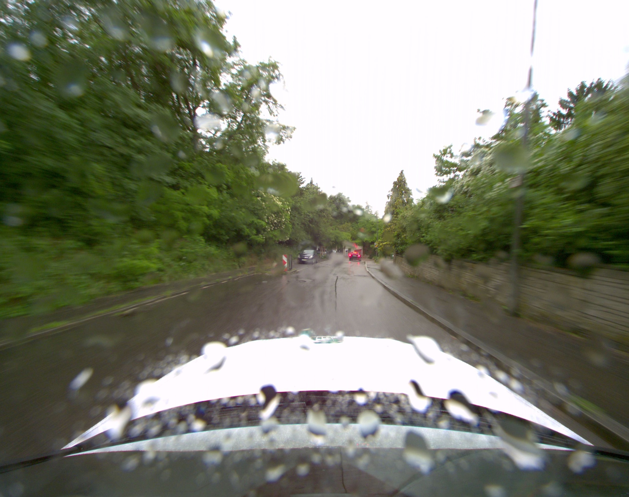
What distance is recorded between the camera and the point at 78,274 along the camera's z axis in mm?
6256

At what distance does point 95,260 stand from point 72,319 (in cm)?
326

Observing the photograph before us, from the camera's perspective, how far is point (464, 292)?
23.6 feet

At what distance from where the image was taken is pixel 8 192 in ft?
20.8

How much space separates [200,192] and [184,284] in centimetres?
521

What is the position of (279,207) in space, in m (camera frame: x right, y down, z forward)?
(-3.11, -3.10, 18.45)

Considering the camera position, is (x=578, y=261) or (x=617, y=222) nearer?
(x=617, y=222)

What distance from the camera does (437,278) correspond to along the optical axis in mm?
9115

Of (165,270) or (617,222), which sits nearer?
(617,222)

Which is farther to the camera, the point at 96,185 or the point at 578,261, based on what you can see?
the point at 96,185

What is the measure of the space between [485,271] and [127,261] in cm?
1070

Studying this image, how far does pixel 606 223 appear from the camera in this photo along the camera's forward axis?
134 inches

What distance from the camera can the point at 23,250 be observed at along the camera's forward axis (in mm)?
5584

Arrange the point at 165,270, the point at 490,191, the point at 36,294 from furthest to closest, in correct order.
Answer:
1. the point at 165,270
2. the point at 490,191
3. the point at 36,294

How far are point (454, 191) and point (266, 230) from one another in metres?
12.9

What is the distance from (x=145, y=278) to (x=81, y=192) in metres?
3.08

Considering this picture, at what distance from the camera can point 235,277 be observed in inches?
468

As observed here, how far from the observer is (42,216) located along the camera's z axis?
21.6ft

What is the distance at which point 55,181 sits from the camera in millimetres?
7095

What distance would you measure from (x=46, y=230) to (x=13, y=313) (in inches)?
113

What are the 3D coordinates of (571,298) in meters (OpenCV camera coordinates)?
(4.25, 0.85, 3.96)

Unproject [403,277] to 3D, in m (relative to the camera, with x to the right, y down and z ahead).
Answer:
(4.52, 1.58, 12.58)

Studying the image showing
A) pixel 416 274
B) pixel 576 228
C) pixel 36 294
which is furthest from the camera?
pixel 416 274
